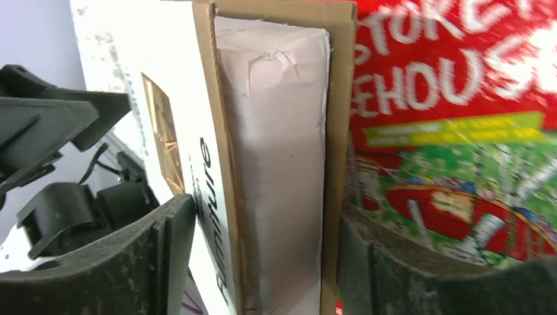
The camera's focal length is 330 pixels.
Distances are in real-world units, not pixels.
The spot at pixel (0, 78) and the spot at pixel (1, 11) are 31 cm apart.
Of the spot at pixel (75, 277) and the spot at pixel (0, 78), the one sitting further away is the spot at pixel (0, 78).
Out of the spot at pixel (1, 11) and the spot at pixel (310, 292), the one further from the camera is the spot at pixel (1, 11).
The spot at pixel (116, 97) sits 31 cm from the camera.
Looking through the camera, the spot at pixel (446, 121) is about 11 cm away.
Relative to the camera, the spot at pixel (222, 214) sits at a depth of 11 cm.
